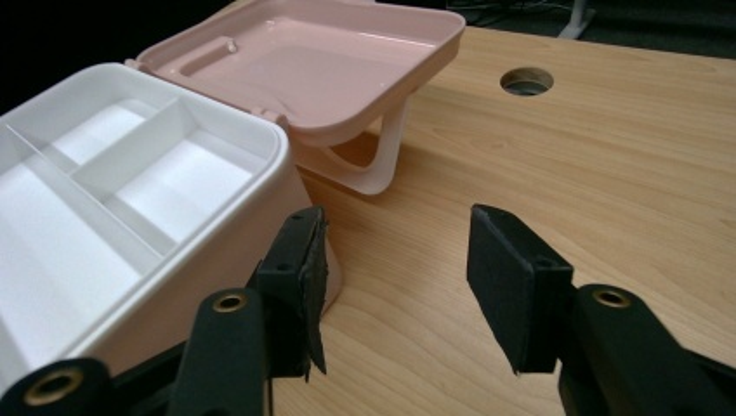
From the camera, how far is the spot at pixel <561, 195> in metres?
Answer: Around 0.284 metres.
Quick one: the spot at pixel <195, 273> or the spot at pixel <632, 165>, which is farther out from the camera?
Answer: The spot at pixel <632, 165>.
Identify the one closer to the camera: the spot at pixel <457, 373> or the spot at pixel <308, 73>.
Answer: The spot at pixel <457, 373>.
